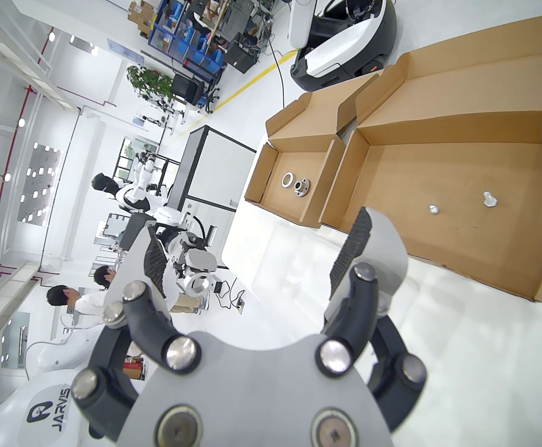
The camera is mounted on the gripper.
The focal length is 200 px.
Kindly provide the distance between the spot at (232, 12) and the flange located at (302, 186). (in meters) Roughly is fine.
4.0
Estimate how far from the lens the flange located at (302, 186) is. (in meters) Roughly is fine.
0.6
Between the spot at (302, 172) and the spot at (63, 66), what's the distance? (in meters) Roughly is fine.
6.8
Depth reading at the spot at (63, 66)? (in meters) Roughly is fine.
4.3
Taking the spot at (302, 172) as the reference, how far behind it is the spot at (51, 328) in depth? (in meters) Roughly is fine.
3.9
